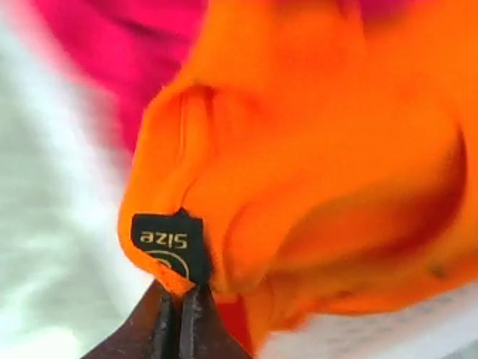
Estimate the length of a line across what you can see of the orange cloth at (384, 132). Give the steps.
Real size ~ 13.0 cm
Endpoints: (339, 5), (442, 291)
Apparent size = sqrt((442 - 339)**2 + (291 - 5)**2) = 304 px
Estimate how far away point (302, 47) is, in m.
0.196
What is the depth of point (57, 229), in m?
0.350
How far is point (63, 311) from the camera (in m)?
0.344
